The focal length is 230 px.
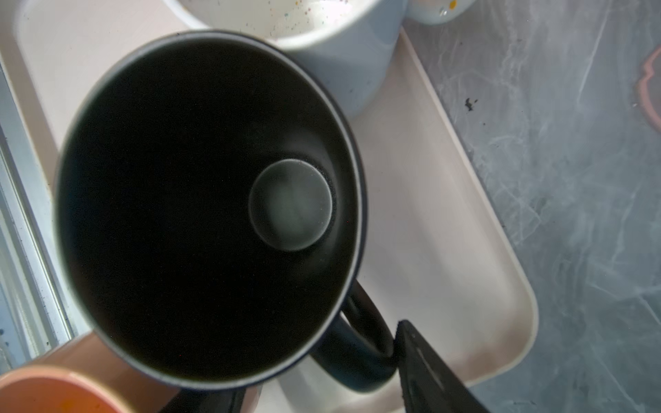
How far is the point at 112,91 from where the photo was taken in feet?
0.213

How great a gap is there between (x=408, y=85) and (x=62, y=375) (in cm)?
20.0

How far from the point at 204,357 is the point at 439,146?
15.4cm

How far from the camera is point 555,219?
0.472 ft

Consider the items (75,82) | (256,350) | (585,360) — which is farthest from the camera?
(75,82)

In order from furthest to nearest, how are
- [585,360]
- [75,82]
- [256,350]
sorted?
[75,82]
[585,360]
[256,350]

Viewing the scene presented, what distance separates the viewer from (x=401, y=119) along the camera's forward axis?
15.3cm

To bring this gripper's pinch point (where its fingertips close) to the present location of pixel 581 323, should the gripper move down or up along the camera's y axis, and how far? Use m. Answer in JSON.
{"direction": "down", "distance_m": 0.020}

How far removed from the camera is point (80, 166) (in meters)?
0.066

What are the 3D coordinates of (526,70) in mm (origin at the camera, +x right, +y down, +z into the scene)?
(129, -77, 147)

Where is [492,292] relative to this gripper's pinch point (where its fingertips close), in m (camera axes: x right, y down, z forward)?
(0.107, 0.003, 0.050)

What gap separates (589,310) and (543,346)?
1.32 inches

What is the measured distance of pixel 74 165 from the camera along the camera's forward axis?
65 mm

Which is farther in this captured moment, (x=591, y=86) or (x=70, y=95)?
(x=70, y=95)

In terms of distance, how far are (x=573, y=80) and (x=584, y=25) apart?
0.033m

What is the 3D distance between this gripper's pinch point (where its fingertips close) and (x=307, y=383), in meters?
0.093

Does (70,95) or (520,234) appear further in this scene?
(70,95)

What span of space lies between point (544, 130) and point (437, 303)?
122 mm

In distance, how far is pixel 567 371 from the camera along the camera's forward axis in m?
0.142

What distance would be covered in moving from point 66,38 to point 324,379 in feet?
1.036

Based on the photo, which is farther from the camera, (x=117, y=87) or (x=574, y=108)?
(x=574, y=108)

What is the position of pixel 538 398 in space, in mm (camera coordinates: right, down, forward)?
(134, 115, 144)

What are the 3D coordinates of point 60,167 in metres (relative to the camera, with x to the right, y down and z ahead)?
(-0.071, -0.008, 0.063)

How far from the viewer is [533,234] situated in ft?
0.476

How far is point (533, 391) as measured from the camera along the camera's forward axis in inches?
5.67

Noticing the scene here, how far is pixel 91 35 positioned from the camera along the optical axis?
0.183 m

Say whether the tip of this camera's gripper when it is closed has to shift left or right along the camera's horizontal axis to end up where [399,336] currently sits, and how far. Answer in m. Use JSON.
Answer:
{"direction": "right", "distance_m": 0.031}
